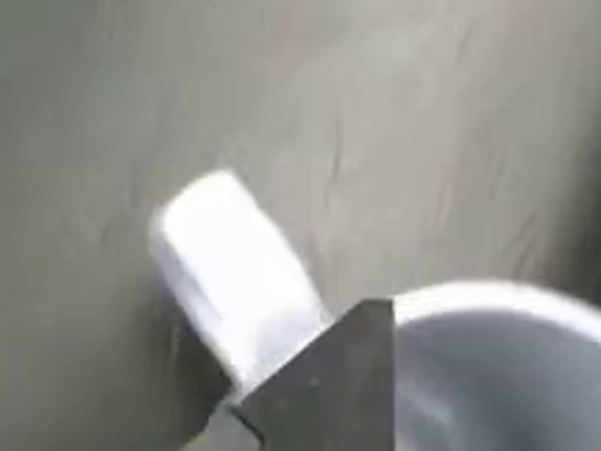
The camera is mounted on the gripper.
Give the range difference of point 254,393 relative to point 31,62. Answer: roughly -15.1 cm
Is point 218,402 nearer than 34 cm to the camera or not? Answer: yes
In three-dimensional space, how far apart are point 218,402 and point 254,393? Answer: roughly 14.8 cm
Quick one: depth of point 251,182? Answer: roughly 23.4 cm
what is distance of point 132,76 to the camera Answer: roughly 23.3 cm
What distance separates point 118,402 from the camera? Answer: roughly 22.0 cm
